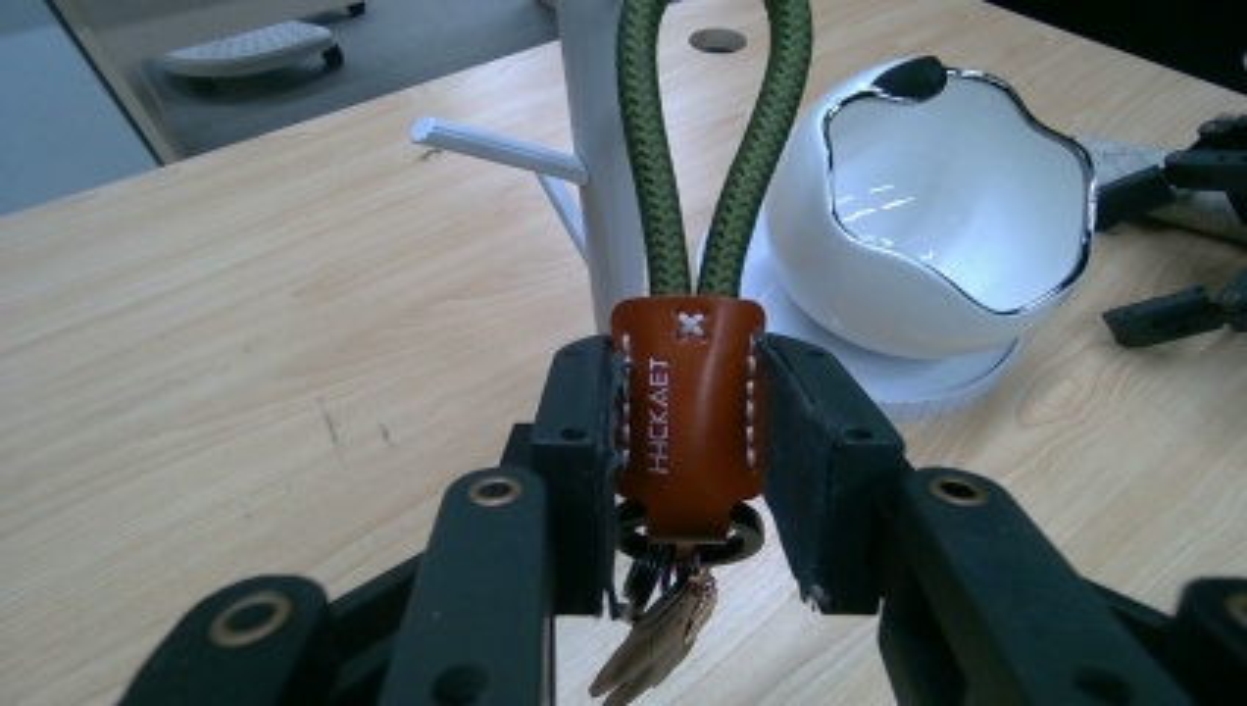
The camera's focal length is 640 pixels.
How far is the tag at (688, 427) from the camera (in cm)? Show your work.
Physical span ~ 3.6 cm
Endpoints: (688, 298), (688, 542)
Apparent span = 542 - 298 = 244 px
Distance = focal length * physical span / apparent span = 640 * 3.6 / 244 = 9.4 cm
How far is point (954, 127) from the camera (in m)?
0.298
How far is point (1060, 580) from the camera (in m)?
0.058
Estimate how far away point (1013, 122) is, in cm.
28.8
